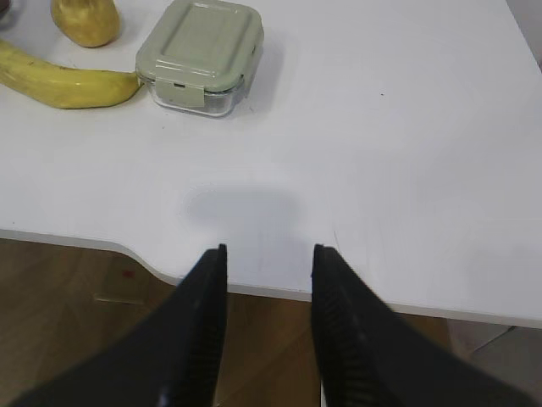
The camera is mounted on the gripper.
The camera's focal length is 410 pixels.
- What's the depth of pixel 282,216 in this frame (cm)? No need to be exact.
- 37 cm
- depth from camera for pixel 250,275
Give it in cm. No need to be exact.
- 34 cm
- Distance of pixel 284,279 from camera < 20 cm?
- no
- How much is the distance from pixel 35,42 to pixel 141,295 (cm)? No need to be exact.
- 88 cm
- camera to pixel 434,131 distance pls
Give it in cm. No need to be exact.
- 45 cm
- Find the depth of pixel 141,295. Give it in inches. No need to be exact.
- 48 in
